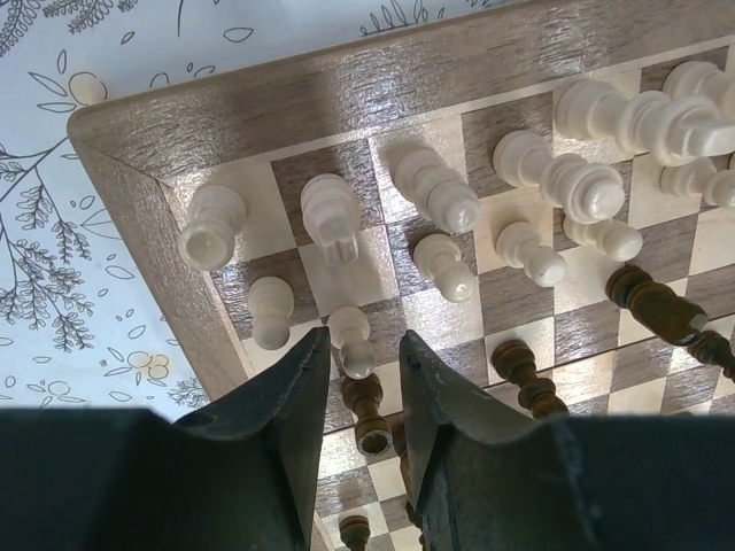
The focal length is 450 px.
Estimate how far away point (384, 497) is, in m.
0.23
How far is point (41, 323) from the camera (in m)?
0.17
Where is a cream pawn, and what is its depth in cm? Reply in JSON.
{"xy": [353, 349], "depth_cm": 15.1}
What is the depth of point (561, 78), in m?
0.14
